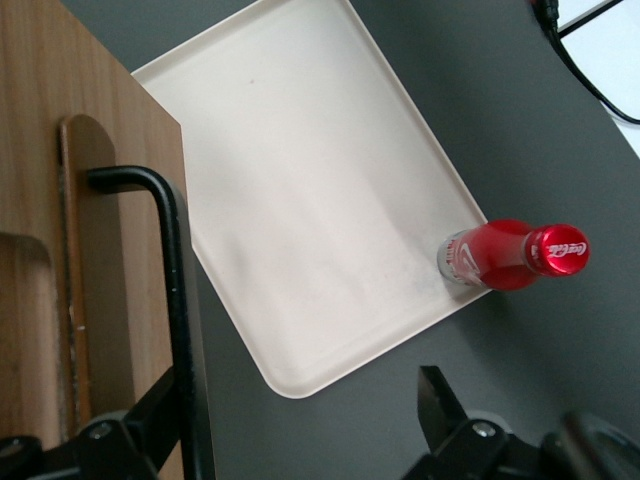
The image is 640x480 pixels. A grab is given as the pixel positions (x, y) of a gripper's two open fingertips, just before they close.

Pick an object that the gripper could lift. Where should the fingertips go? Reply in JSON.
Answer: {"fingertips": [[493, 210], [563, 306]]}

